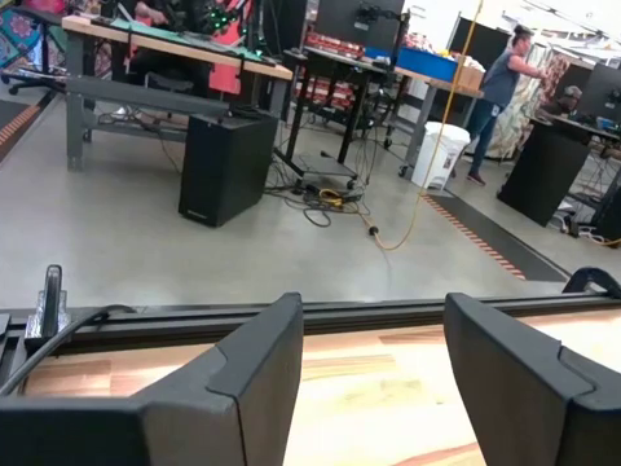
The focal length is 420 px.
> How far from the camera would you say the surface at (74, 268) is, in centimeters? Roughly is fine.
176 centimetres
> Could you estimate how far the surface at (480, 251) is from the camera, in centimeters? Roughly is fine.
297 centimetres
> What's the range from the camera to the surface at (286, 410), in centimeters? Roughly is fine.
9 centimetres
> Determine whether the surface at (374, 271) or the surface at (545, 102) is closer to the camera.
the surface at (374, 271)
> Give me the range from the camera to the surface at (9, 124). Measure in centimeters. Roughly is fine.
299 centimetres
